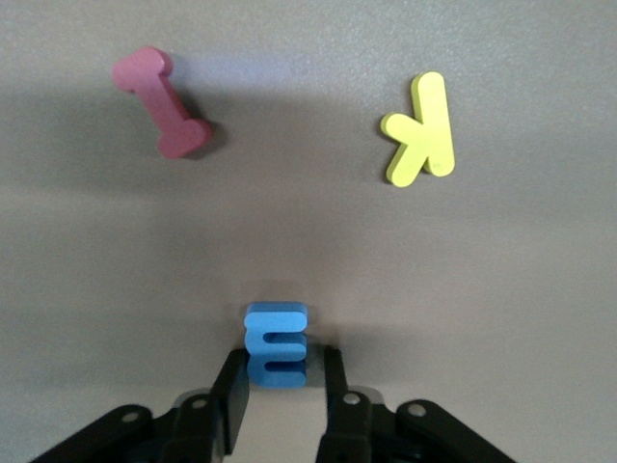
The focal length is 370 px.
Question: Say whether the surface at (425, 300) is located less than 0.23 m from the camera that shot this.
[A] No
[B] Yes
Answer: B

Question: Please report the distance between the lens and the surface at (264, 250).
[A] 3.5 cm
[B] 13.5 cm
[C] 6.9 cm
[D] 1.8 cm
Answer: B

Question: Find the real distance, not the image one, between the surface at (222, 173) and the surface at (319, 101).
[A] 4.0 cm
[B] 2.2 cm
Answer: A

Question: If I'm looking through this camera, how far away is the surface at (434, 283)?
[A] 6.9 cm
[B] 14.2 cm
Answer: B

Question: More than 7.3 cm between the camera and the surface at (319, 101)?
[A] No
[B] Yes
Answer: B

